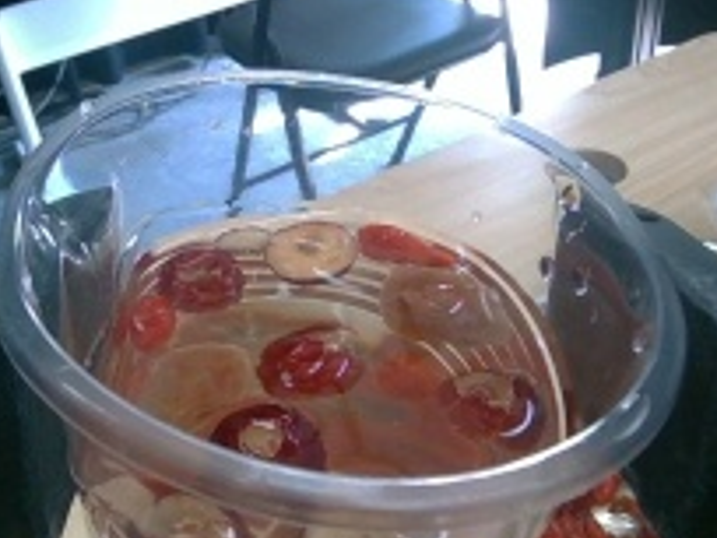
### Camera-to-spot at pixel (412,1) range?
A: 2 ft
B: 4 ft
B

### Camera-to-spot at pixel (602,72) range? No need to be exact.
5 ft

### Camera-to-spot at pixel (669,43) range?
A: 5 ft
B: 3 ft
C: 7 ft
A

